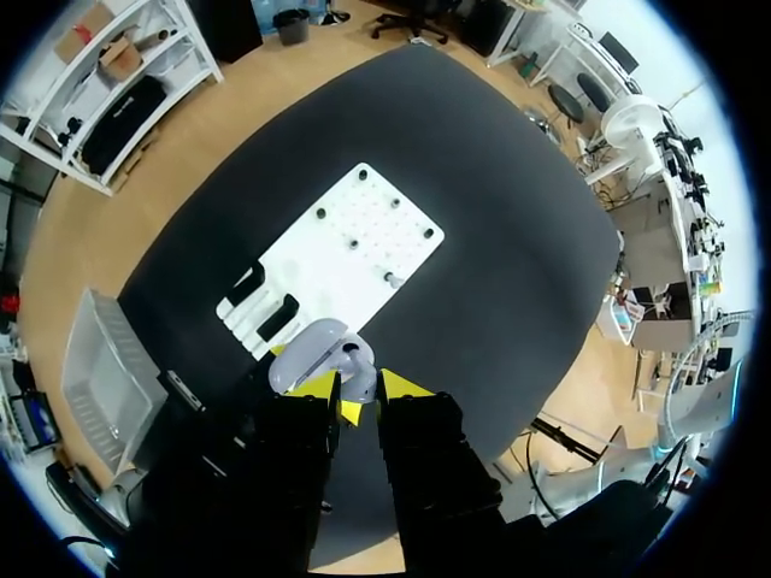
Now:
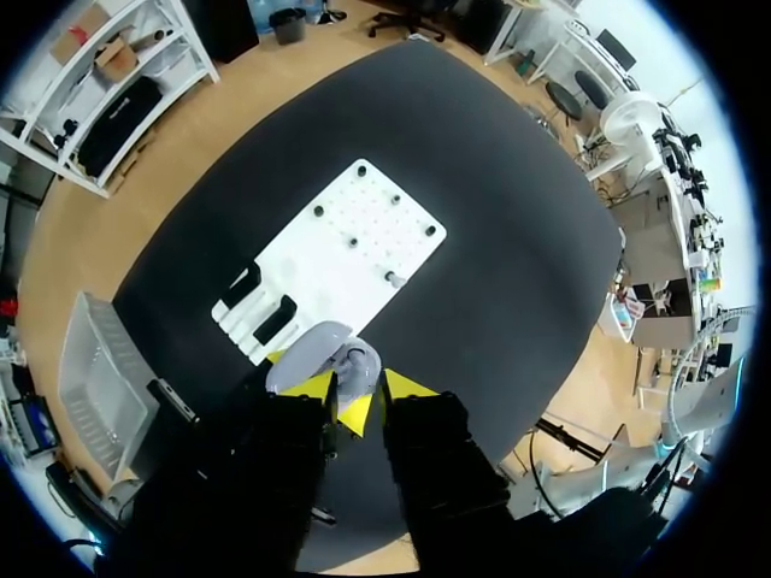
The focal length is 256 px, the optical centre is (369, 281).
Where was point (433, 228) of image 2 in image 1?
[431, 230]
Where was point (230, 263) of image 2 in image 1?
[235, 262]
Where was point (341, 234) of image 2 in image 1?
[342, 235]
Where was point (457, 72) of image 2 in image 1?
[457, 77]
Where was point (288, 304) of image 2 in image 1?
[291, 302]
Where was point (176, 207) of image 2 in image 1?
[182, 208]
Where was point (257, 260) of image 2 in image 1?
[261, 260]
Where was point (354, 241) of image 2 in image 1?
[355, 243]
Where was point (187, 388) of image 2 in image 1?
[193, 381]
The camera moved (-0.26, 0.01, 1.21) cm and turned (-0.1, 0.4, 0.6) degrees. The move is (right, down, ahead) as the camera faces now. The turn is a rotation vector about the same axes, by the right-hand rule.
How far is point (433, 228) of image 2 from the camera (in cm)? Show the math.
Match in image 1: (431, 230)
Lens distortion: small
Corrected for the turn = (431, 230) rotated by (0.1, -0.4, -0.6) degrees = (429, 229)
Disparity in x = 429 - 433 = -4 px, too small to triangulate
Depth: about 31.5 cm
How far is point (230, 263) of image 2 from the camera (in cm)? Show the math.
Match in image 1: (235, 262)
Lens distortion: too large to triangulate
Depth: about 30.6 cm
